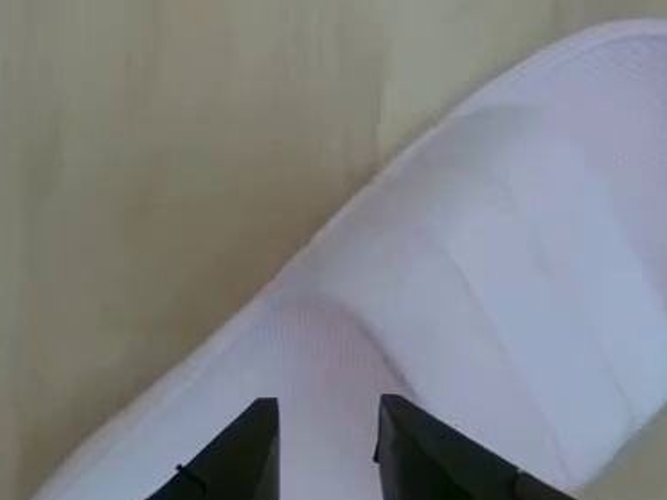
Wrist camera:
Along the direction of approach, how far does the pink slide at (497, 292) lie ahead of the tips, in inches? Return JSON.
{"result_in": 2.1}
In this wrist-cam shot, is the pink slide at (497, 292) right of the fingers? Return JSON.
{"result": true}
